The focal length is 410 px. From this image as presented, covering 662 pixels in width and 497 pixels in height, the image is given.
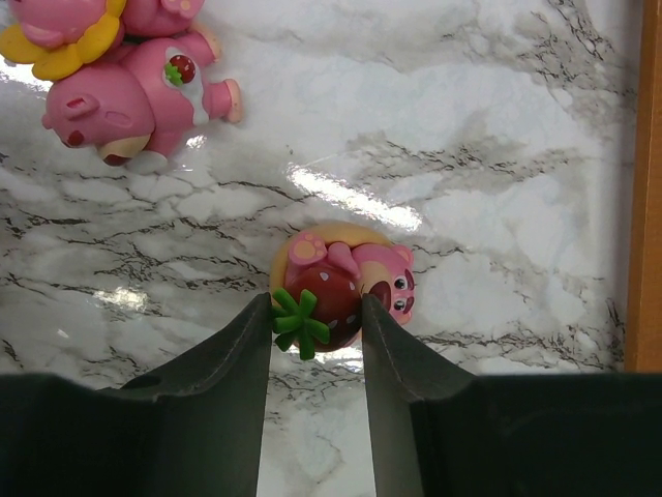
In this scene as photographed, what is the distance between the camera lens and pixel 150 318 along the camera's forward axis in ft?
0.58

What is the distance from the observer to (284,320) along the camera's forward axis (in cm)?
14.0

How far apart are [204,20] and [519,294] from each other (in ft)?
0.66

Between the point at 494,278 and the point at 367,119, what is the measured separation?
107mm

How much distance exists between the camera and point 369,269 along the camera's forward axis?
0.540 ft

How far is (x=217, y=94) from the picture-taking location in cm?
15.1

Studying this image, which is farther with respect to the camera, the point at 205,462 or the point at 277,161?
the point at 277,161

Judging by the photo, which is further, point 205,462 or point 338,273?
point 338,273

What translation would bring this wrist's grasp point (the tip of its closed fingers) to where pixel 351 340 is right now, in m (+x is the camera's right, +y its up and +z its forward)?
(0.012, -0.013, 0.000)

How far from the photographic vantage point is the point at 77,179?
0.16 metres

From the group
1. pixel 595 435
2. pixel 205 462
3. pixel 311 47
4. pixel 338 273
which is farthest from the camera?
pixel 311 47

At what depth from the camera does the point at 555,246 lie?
8.74 inches

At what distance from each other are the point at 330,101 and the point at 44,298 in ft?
0.48

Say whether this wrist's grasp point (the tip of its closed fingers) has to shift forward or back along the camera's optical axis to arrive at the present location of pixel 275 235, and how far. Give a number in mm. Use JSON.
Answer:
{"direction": "forward", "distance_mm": 34}

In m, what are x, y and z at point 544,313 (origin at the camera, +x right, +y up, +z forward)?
(0.119, -0.035, 0.229)

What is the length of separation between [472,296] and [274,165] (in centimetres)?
12.2

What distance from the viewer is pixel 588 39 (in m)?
0.20

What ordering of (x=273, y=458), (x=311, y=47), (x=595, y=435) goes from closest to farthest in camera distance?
1. (x=595, y=435)
2. (x=311, y=47)
3. (x=273, y=458)

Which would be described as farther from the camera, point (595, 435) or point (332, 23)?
point (332, 23)

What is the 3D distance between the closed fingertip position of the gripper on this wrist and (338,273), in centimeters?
1.4

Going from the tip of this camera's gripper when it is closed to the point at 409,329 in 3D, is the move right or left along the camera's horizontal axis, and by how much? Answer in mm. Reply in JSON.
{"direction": "right", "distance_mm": 45}

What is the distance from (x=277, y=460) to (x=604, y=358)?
0.665 feet

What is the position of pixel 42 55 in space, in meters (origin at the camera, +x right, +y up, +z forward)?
(-0.093, 0.062, 0.128)

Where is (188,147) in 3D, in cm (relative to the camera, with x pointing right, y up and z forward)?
(-6.0, 4.3, 16.8)

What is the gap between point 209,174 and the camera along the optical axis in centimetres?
17.2

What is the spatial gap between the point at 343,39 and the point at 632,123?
0.548 ft

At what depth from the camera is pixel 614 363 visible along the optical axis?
0.25 metres
